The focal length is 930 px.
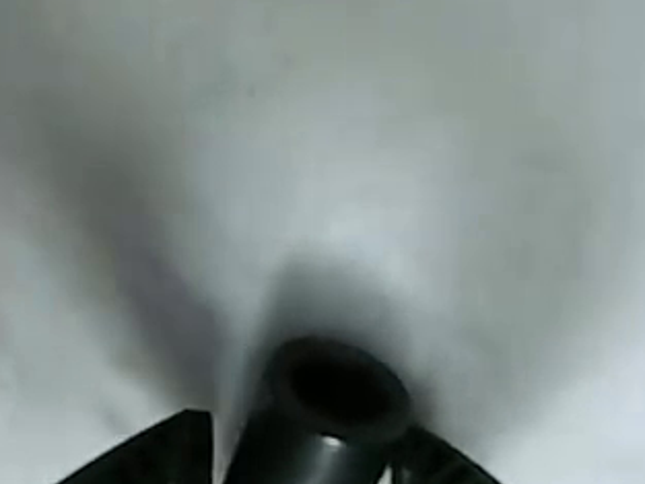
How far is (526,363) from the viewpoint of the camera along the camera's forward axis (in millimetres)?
134

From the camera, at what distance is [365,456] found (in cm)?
12.1

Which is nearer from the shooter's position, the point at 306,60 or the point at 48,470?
the point at 306,60

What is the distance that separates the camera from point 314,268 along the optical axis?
0.133 metres

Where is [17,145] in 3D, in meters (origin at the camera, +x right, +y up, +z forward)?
(-0.043, 0.014, 0.130)

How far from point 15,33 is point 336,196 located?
47 millimetres

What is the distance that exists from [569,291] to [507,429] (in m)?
0.025

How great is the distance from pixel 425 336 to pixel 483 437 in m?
0.020

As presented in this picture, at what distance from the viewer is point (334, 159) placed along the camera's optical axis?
0.408 ft

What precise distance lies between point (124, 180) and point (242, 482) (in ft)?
0.150

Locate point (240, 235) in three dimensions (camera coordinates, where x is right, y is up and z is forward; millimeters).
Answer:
(-12, 1, 132)

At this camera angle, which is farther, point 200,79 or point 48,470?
point 48,470

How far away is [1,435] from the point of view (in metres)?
0.150

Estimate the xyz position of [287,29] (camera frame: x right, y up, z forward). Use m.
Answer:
(-0.004, 0.026, 0.117)

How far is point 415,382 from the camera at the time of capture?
139 millimetres

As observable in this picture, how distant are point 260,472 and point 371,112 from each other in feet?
0.165

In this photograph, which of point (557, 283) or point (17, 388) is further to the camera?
point (17, 388)

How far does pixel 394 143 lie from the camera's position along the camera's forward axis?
4.80 inches

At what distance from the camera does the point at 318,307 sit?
13.5 centimetres

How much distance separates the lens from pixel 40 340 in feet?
0.477

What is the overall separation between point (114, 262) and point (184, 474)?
1.33 inches
